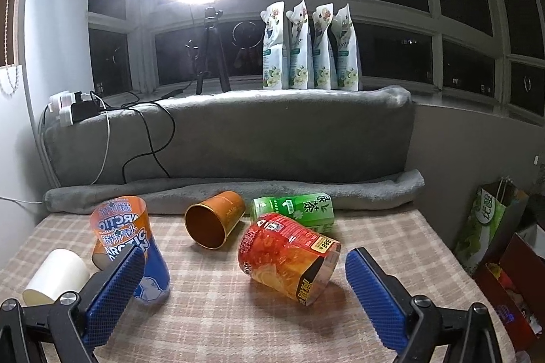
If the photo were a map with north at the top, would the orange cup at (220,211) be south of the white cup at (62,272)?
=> no
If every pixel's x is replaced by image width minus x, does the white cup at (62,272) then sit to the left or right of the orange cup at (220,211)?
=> right
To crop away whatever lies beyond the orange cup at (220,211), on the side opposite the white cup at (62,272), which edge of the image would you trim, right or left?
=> right
